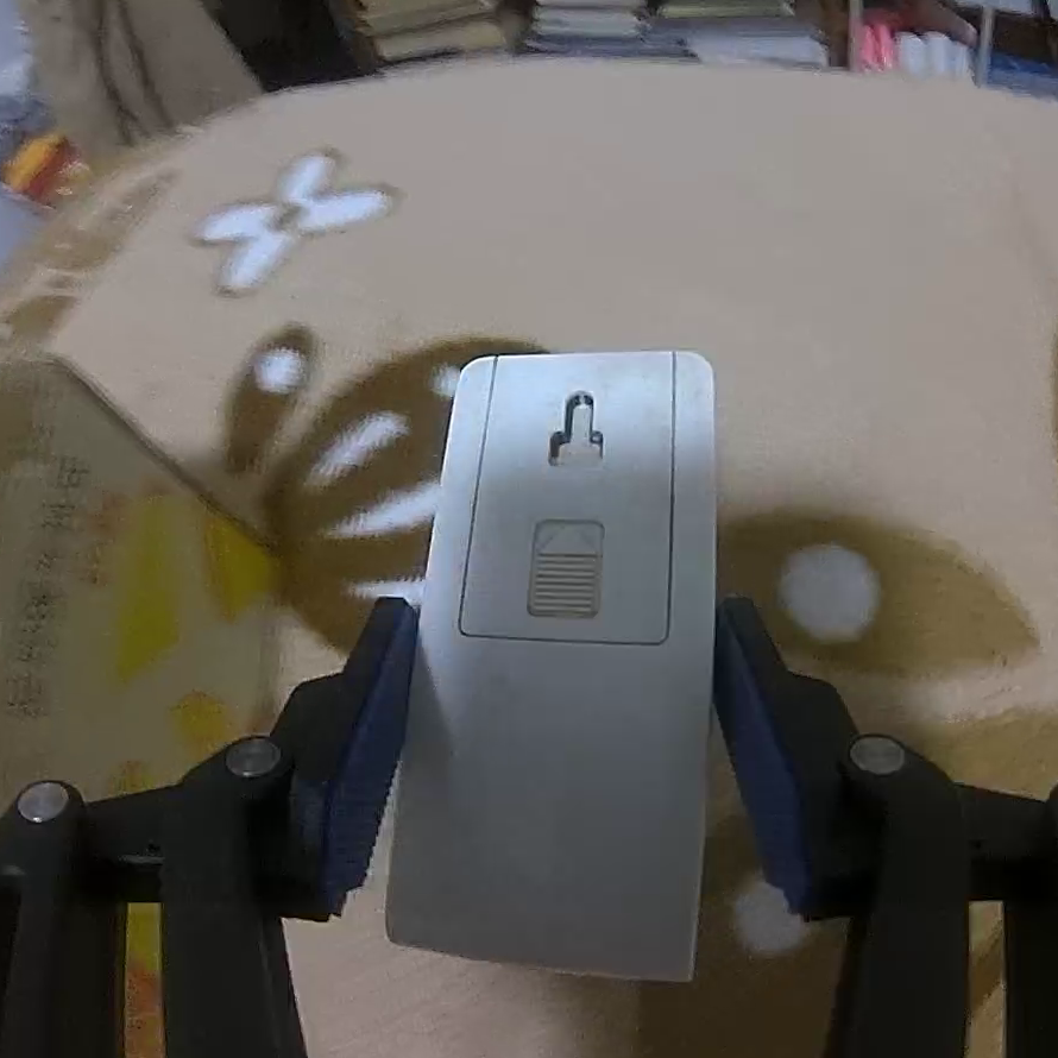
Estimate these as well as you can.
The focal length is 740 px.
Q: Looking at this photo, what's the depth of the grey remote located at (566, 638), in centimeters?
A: Its depth is about 11.2 cm.
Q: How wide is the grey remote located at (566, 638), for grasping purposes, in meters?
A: About 0.046 m.
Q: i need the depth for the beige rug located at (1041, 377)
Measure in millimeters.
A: About 195 mm from the camera.
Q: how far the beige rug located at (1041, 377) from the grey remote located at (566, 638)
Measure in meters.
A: That's roughly 0.179 m.
